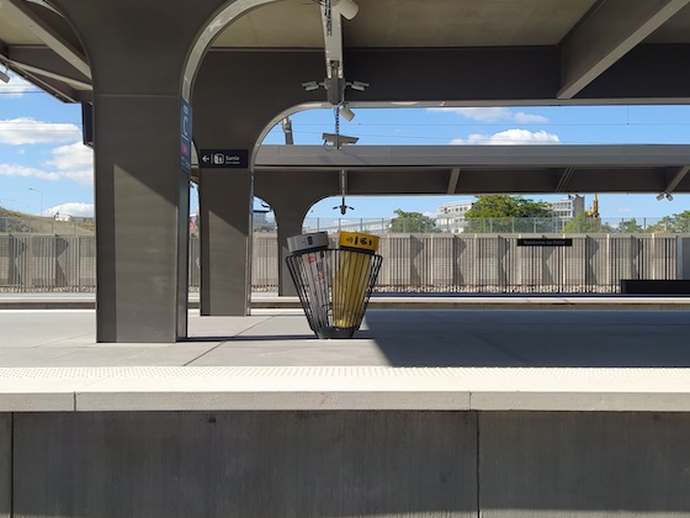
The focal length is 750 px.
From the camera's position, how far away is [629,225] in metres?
39.6

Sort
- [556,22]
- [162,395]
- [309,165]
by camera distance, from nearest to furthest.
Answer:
[162,395] → [556,22] → [309,165]

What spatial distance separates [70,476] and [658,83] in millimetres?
12694

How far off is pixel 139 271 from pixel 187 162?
4.73 ft

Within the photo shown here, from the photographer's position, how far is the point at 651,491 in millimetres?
4619

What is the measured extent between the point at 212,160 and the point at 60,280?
1017 inches

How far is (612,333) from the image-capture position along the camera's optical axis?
1021cm

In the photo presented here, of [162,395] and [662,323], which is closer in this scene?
[162,395]

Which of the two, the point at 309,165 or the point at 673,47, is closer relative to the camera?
the point at 673,47

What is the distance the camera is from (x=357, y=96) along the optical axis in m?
14.3

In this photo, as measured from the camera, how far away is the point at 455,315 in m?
15.0

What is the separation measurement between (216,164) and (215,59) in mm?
1954

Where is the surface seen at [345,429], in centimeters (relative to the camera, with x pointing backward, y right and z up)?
(-462, 0, -106)

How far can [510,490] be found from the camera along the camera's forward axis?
4.60 metres

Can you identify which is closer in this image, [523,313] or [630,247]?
[523,313]

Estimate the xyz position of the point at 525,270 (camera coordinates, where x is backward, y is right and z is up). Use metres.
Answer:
(-37.61, 9.10, -0.59)

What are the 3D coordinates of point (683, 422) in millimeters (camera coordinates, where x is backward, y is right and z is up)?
(-4630, 2110, -1019)

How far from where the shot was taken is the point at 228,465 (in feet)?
15.1

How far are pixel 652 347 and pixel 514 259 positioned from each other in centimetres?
2970

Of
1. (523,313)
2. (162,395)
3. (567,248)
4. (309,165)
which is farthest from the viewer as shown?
(567,248)

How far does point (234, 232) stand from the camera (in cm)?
1354

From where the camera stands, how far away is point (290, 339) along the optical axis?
926cm

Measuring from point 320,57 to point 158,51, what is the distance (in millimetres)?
6069
